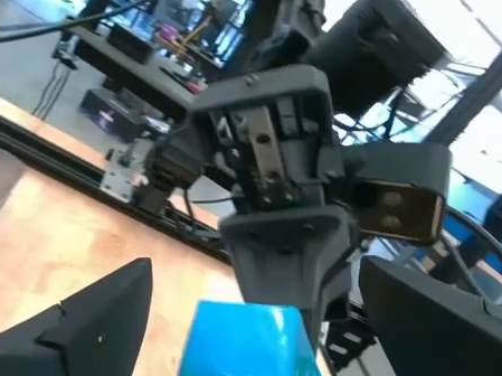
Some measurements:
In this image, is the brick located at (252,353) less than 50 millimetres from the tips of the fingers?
yes
